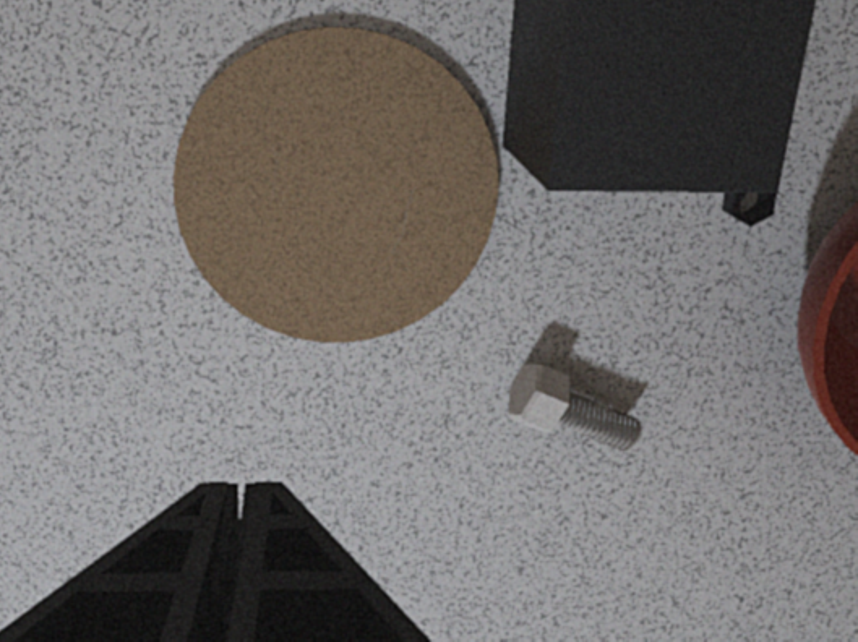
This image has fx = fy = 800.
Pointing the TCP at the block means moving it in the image up.
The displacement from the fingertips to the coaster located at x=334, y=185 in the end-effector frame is 0.016 metres right, 0.007 metres up and 0.141 metres forward.
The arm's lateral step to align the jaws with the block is 0.087 metres right.
